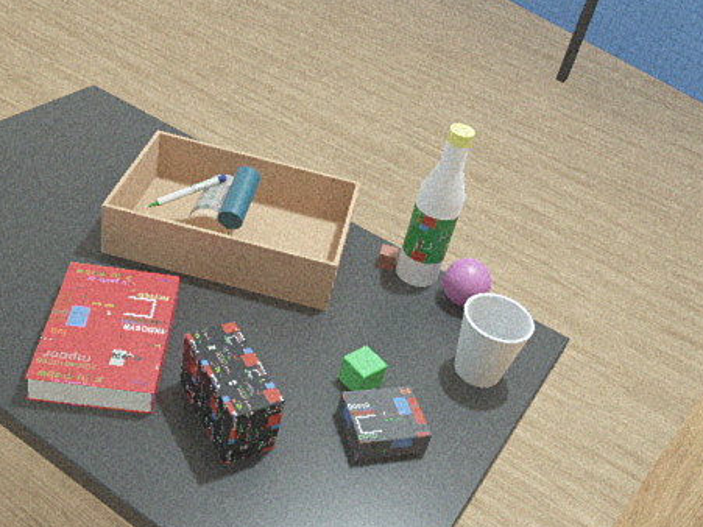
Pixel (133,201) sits 1.106 meters from the camera.
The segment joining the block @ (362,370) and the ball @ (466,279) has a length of 0.221 meters.
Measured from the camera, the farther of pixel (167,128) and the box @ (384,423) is pixel (167,128).
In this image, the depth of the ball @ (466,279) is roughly 1.059 meters.
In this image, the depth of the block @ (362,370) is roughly 0.918 meters.
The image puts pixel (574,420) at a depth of 2.076 meters.
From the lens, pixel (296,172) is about 1.152 meters away.
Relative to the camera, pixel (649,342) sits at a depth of 2.386 meters.
